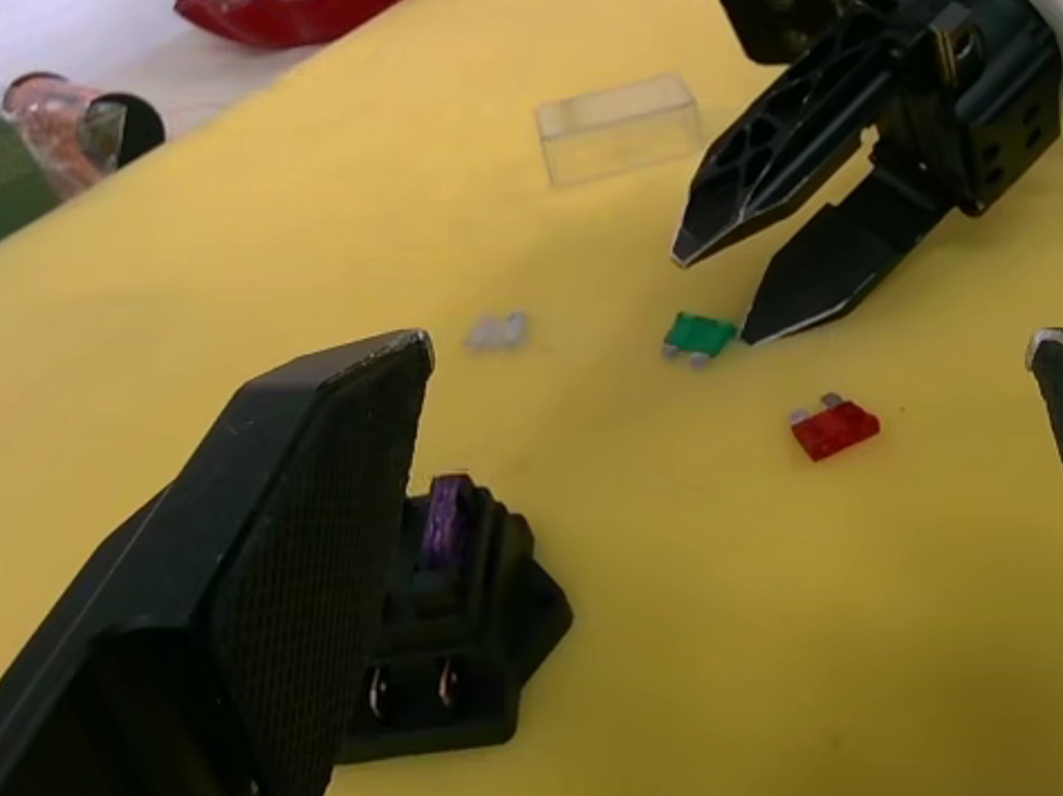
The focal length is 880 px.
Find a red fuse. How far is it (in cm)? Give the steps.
Location: (830, 431)
Edge pixels: (799, 440), (862, 409)
Apparent size = sqrt((862 - 799)^2 + (440 - 409)^2) = 70 px
Real size ≈ 1.7 cm
Distance from the camera = focal length * real size / apparent size = 880 * 1.7 / 70 = 21.4 cm
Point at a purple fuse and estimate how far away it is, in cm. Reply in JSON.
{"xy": [447, 528], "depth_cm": 17.0}
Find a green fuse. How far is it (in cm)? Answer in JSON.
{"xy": [696, 335], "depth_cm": 25.1}
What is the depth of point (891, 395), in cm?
21.6
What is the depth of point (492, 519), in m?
0.183
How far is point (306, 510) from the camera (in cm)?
6.7
